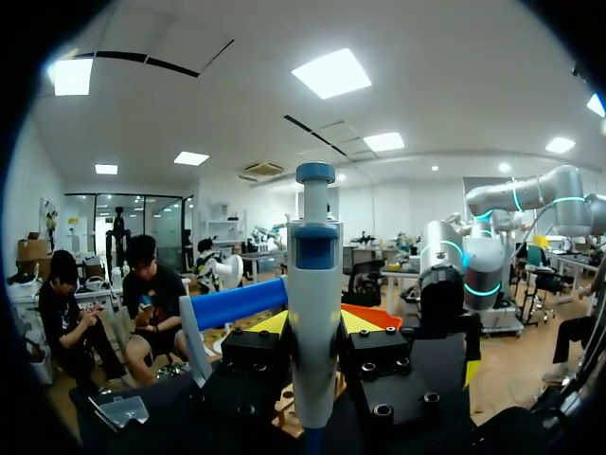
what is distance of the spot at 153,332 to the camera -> Looks like 0.92 meters.
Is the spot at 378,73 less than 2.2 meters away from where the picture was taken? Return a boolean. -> True
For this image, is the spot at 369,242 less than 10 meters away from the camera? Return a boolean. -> True
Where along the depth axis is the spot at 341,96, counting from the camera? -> Approximately 1.83 meters.
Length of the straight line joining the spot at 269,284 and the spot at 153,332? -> 1.16 meters or so.
